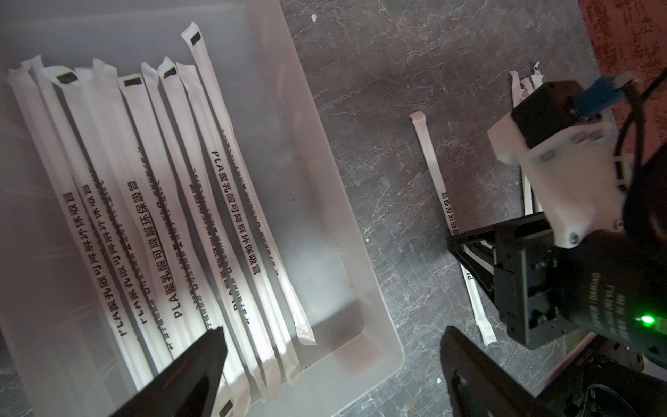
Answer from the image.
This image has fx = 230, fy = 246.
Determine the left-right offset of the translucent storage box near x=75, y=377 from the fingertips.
Lining my fingers up with the translucent storage box near x=75, y=377 takes a sideways move of 0.160 meters left.
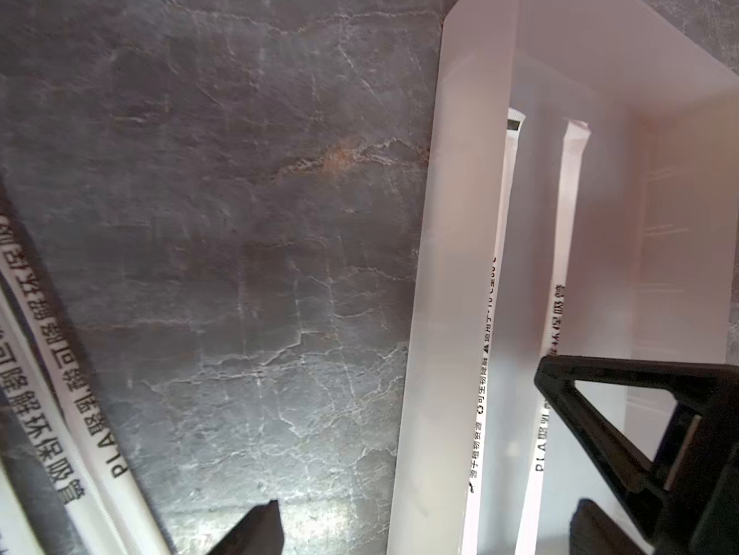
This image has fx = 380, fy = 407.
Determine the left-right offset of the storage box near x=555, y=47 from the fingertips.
Lining my fingers up with the storage box near x=555, y=47 takes a sideways move of 0.071 meters right.
